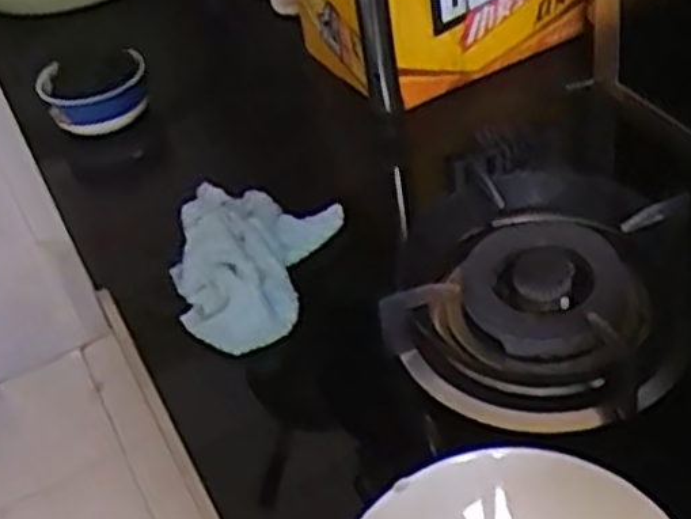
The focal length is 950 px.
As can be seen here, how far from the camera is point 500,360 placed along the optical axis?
67.7 centimetres

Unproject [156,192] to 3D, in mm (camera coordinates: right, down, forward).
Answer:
(-217, -78, 1123)

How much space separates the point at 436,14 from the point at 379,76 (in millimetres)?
88

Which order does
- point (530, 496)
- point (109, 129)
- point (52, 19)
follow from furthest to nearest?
point (52, 19), point (109, 129), point (530, 496)

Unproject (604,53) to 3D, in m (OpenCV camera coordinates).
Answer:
(0.250, -0.198, 0.897)

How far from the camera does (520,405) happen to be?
25.63 inches

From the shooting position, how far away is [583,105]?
94.7 cm

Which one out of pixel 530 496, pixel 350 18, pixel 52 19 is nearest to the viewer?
pixel 530 496

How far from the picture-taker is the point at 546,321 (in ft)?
2.228

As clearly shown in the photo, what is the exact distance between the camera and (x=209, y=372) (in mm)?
1742

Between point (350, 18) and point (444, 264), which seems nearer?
point (444, 264)

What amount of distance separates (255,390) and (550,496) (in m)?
1.330

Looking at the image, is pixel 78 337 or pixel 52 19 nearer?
pixel 52 19

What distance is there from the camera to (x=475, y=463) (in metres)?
0.534

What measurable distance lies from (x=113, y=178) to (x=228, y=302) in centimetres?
39.5

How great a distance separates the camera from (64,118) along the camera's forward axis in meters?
0.964

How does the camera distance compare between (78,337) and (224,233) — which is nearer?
(224,233)

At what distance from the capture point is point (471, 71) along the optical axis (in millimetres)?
949

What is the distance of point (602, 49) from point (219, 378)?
42.07 inches

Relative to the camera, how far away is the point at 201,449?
1858mm

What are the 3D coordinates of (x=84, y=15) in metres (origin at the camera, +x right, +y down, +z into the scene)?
(-0.313, -0.294, 1.171)

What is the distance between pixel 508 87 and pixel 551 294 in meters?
0.374

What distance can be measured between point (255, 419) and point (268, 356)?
0.203 m
